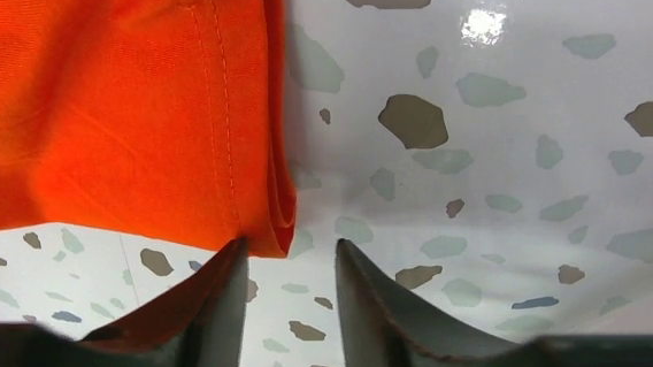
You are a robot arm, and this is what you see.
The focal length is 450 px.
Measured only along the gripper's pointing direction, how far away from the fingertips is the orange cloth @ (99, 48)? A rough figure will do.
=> 3 centimeters ahead.
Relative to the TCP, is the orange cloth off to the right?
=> no
